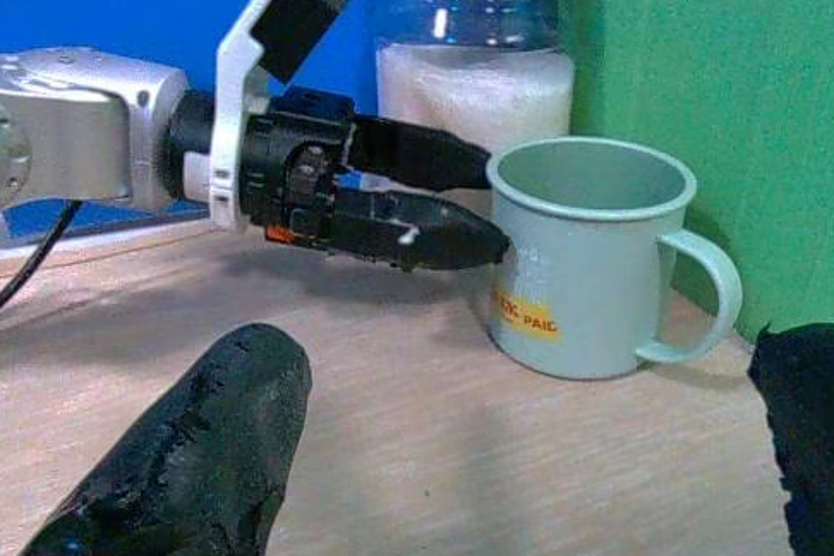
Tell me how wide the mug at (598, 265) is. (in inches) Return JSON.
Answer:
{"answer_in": 3.4}
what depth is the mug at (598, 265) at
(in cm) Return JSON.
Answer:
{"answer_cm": 26.0}
